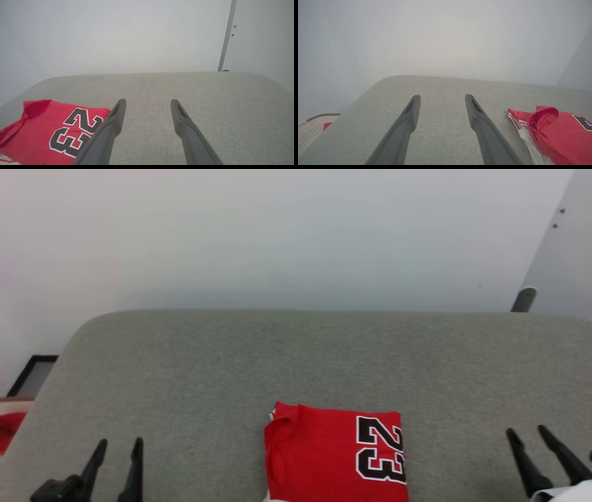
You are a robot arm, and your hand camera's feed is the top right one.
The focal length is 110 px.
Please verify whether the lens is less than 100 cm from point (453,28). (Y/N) Y
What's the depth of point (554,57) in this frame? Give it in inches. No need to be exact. 25 in
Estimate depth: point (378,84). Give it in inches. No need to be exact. 17 in
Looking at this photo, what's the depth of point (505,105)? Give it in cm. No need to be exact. 31 cm
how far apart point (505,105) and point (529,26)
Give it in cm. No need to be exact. 49 cm
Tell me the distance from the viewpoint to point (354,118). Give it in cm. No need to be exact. 27 cm
